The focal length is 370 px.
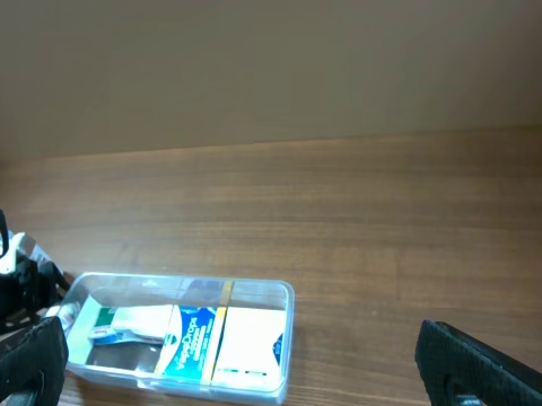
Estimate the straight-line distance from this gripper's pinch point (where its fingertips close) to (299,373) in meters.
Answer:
0.421

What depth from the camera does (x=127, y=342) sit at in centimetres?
49.8

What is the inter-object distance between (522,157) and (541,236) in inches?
7.11

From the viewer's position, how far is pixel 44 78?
0.759m

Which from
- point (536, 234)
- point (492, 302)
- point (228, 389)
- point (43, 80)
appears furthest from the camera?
point (43, 80)

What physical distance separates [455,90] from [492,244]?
0.295 metres

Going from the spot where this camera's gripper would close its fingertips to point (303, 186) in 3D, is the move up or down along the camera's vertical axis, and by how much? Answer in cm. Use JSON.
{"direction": "up", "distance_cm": 6.6}

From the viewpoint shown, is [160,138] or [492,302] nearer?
[492,302]

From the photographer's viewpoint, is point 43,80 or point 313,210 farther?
point 43,80

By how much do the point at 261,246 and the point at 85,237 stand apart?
14.25 inches

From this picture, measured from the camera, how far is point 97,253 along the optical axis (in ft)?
2.206

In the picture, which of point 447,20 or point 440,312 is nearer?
point 440,312

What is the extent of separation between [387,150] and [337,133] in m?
0.111

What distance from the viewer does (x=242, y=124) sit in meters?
0.796

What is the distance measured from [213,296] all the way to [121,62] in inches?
20.14

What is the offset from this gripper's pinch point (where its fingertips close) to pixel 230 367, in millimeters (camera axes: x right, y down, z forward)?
(-44, 168, 353)

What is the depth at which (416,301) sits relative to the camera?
1.694 feet

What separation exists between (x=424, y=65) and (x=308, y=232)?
0.358m

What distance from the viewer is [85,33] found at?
2.209 ft

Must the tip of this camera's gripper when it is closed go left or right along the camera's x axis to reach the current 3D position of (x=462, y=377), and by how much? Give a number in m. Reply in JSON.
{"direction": "right", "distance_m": 0.046}

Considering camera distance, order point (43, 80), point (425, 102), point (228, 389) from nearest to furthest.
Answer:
point (228, 389) → point (425, 102) → point (43, 80)

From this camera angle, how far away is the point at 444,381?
86 millimetres

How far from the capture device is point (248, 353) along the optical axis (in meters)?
0.455

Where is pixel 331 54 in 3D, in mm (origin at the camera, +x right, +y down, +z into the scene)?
(107, -265, 659)

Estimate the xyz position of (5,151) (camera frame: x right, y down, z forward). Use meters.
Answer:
(-0.720, -0.139, 0.945)

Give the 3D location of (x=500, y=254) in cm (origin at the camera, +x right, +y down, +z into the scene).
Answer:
(33.2, 7.4, 54.7)

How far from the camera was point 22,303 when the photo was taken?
0.448 metres
